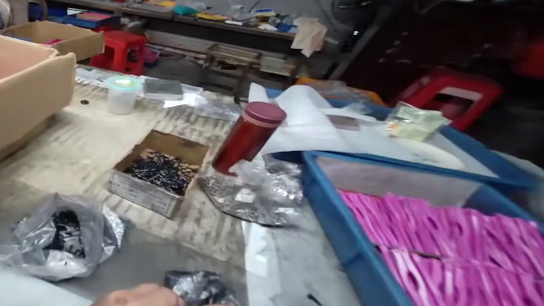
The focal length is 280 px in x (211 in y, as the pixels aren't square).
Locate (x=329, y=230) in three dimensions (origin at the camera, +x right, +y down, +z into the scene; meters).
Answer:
(0.069, 0.146, 0.571)

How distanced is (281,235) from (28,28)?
1541mm

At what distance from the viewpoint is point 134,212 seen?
0.436 metres

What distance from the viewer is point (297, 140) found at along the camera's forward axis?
0.705 metres

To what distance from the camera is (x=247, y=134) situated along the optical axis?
51.5 cm

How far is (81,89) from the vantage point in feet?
2.137

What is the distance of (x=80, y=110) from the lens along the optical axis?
567 millimetres

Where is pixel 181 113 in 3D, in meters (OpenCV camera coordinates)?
(-0.200, -0.120, 0.722)

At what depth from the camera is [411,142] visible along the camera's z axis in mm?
948

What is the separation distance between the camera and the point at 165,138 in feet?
1.753

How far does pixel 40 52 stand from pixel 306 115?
2.024ft

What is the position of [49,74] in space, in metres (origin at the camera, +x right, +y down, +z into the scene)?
(-0.294, -0.138, 0.314)

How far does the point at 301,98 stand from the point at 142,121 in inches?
15.83

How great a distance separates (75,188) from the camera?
1.367 ft

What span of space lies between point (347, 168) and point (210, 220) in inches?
11.50

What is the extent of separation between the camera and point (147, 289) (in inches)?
10.52
